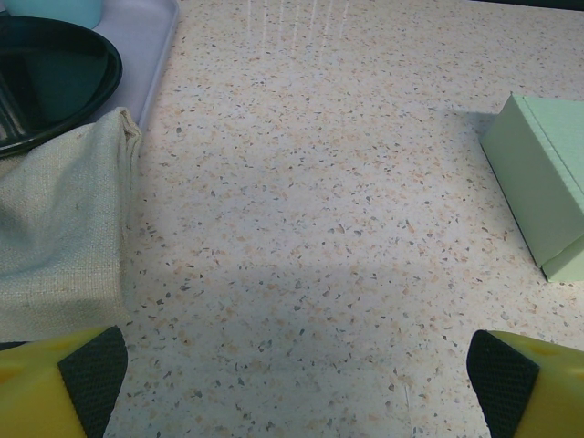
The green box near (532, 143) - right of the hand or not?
Yep
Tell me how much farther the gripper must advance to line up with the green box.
Roughly 5.2 inches
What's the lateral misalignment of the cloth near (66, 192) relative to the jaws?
4.0 inches to the left
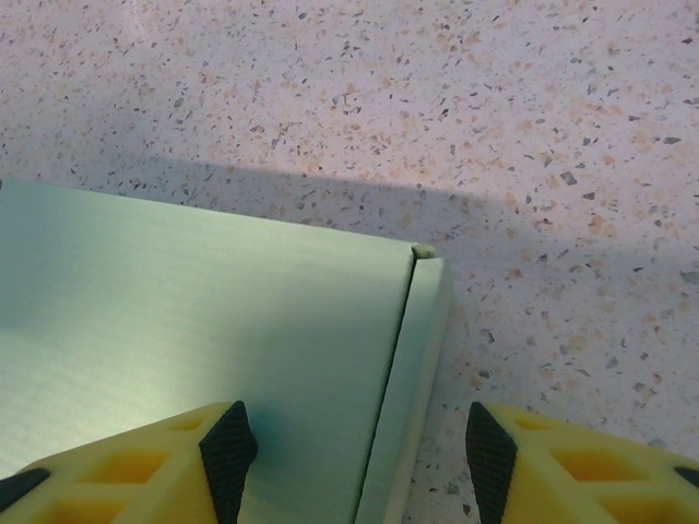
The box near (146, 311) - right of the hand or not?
Nope
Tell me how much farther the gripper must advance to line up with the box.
Roughly 1.0 inches
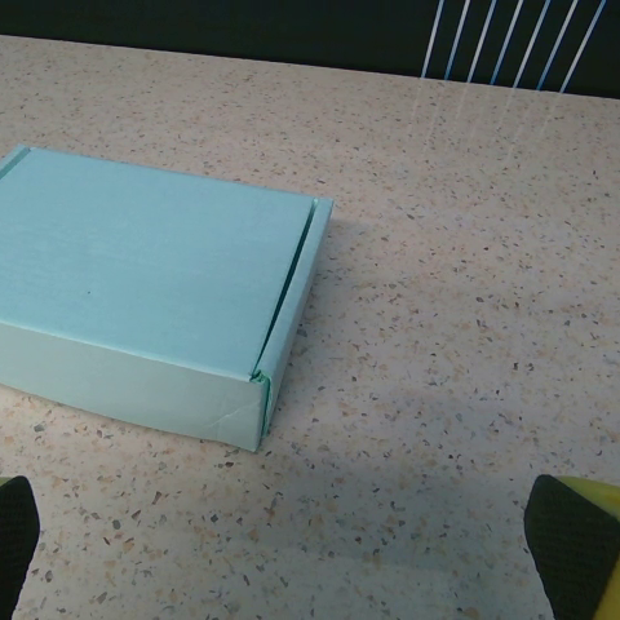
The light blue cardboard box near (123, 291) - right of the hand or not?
Nope
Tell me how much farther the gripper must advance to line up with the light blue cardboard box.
Roughly 3.9 inches
